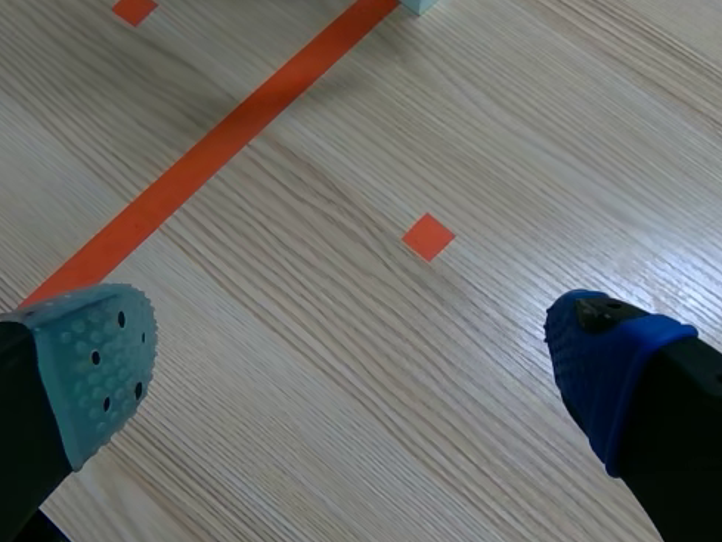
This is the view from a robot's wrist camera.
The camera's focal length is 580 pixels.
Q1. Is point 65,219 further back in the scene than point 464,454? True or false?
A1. true

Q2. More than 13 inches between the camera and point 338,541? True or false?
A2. false

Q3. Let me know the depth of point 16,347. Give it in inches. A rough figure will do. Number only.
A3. 3

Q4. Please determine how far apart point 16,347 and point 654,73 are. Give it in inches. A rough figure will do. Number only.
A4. 14

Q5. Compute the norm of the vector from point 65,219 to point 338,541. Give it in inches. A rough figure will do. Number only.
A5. 8

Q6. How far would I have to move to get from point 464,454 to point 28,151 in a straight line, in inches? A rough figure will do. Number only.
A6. 11

